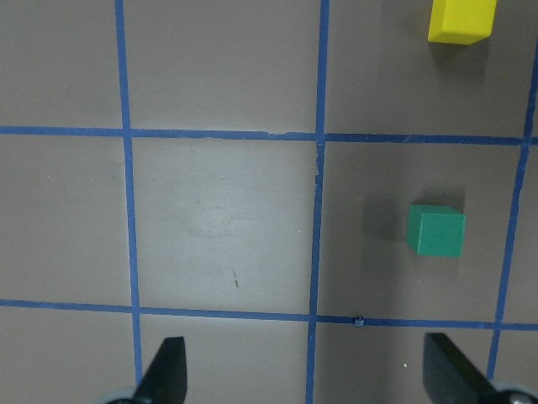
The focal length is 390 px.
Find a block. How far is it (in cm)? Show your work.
Position in the image: (435, 227)
Opposite edges: (407, 228), (463, 232)
Apparent size = sqrt((463 - 407)^2 + (232 - 228)^2) = 56 px
True size ≈ 6.2 cm
Depth = focal length * true size / apparent size = 390 * 6.2 / 56 = 43.2 cm
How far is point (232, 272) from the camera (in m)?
0.518
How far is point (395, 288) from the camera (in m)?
0.509
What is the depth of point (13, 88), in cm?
47.6
